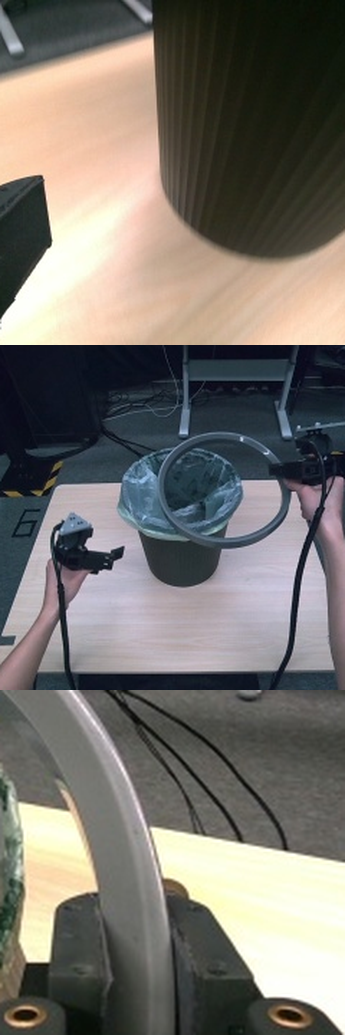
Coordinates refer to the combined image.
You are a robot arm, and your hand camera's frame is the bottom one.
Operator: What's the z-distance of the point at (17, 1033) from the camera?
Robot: Roughly 6.3cm
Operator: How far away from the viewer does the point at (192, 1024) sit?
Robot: Roughly 7.9cm
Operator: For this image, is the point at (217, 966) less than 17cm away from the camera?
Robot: Yes
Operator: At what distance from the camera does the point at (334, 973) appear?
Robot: Roughly 42.9cm
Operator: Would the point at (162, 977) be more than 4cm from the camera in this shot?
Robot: Yes
